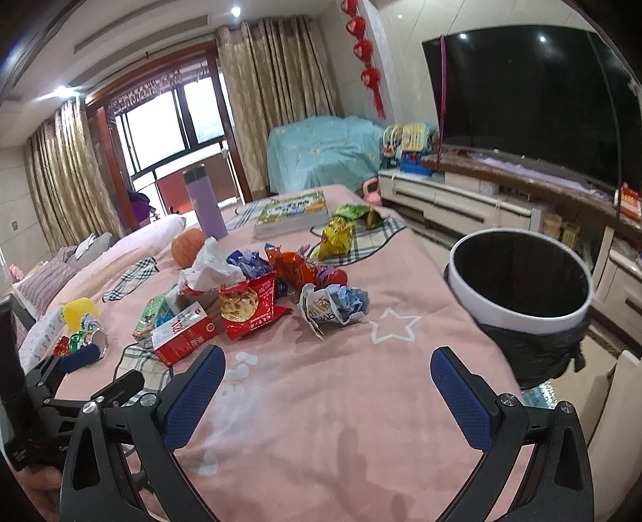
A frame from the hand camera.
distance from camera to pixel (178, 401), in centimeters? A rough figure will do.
6 centimeters
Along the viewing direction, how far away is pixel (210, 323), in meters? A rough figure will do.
0.27 meters
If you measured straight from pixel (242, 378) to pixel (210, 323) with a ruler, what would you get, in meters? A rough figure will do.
0.09 meters
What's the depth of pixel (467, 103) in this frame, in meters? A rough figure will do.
0.93 meters
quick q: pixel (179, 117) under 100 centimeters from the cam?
no
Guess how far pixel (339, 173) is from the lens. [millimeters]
1659 millimeters
